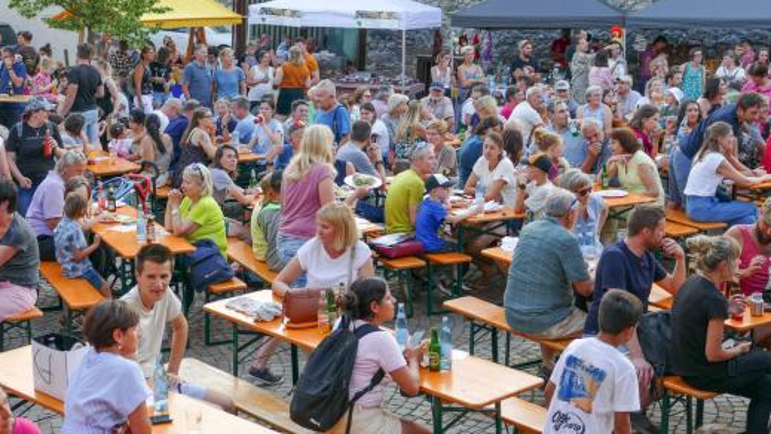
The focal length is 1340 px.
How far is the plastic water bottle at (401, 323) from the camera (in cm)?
727.7
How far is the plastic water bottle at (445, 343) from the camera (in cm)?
703.1
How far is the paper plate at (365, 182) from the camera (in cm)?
1133.6
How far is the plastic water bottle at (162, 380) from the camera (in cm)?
636.3
